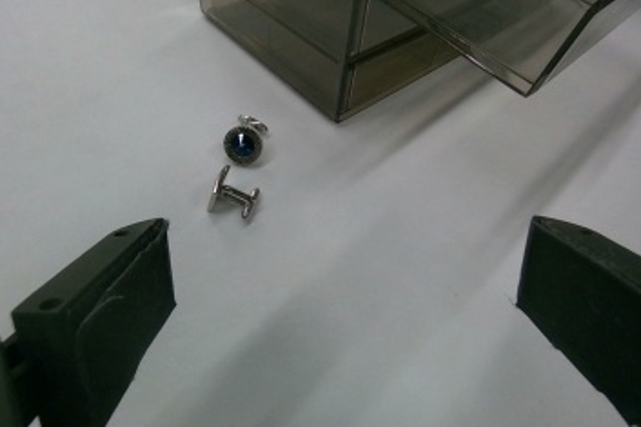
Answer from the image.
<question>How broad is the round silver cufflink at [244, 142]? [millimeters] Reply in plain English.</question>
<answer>Something like 16 mm.</answer>
